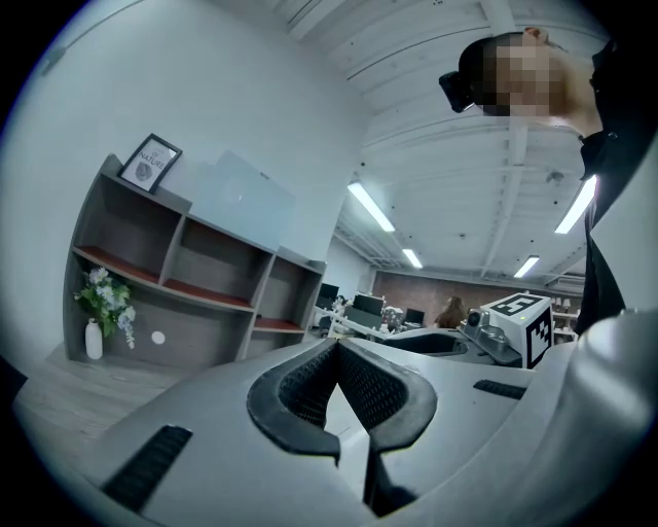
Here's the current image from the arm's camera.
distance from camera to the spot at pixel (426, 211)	236cm
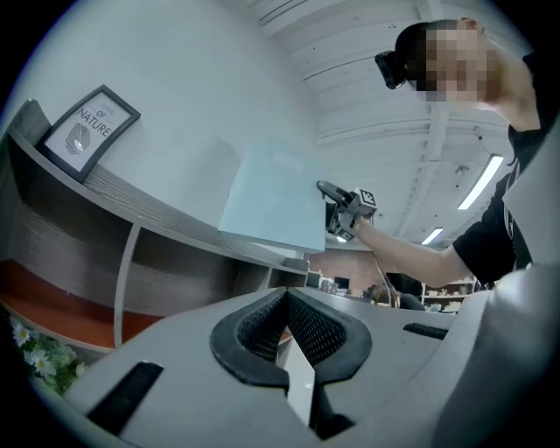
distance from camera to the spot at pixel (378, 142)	131cm
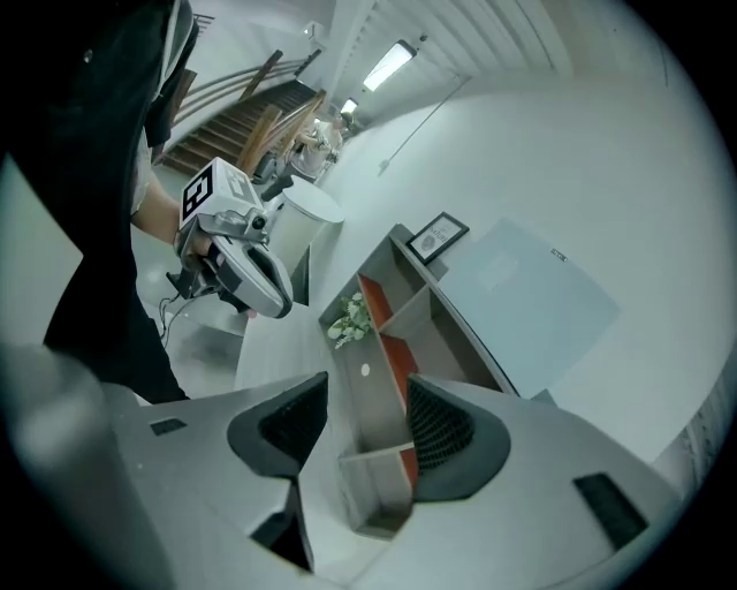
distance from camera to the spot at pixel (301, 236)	118cm
